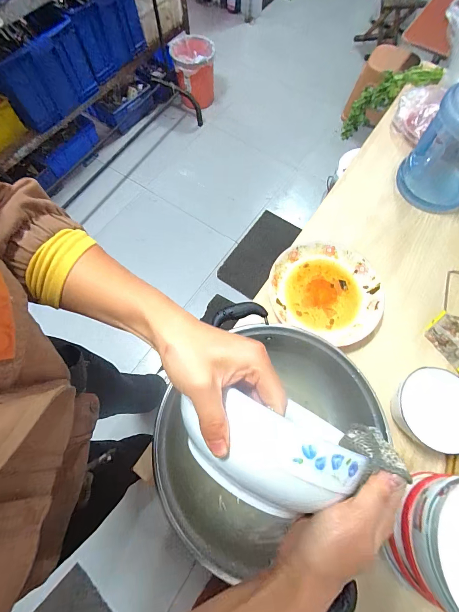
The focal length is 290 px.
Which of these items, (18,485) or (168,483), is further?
(168,483)

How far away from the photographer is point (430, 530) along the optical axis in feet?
0.967

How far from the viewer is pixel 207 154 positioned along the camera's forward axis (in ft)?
5.393

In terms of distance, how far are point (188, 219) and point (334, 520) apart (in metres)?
1.458

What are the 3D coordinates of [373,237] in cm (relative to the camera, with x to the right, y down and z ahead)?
(29.2, -14.0, 57.9)

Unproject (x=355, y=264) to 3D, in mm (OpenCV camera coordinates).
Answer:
(240, -79, 545)

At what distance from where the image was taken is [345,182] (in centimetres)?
63.7

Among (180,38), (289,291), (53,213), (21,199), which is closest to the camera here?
(21,199)

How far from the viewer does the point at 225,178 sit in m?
1.595

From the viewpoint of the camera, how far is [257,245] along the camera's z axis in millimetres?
1400

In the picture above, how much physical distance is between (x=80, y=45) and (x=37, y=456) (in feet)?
5.345

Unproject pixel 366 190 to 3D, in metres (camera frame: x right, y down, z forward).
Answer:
(0.301, -0.254, 0.623)

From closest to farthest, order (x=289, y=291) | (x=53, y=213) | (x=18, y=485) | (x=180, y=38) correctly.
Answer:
(x=18, y=485) < (x=53, y=213) < (x=289, y=291) < (x=180, y=38)

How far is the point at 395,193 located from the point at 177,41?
5.585ft

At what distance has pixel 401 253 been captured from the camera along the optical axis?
0.569 metres

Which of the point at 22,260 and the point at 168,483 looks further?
the point at 168,483

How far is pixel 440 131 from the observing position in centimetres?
55.7

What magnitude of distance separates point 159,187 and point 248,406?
1601mm

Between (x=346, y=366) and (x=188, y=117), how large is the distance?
1.811 m

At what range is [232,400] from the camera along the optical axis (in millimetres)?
217

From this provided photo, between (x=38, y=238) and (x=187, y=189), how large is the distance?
1.472 meters

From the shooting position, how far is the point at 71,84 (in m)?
1.254

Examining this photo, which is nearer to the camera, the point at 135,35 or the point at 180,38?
the point at 135,35
